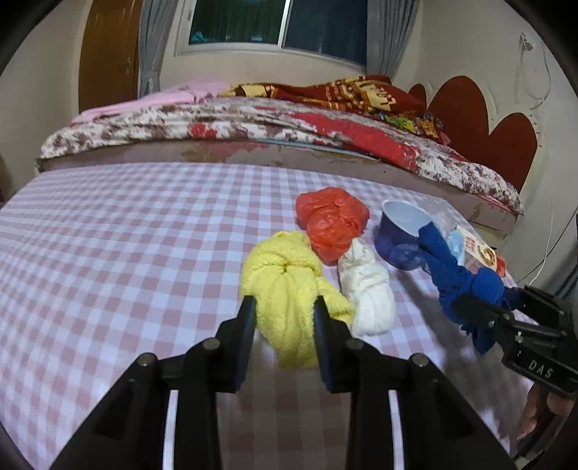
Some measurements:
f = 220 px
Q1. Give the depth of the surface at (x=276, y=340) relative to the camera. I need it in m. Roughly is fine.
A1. 0.11 m.

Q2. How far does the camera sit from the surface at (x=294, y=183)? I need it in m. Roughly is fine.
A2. 0.35 m.

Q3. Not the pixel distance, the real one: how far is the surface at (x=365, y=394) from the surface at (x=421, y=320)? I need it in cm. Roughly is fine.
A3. 17 cm.

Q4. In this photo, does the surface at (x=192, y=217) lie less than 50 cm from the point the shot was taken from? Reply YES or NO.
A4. YES.

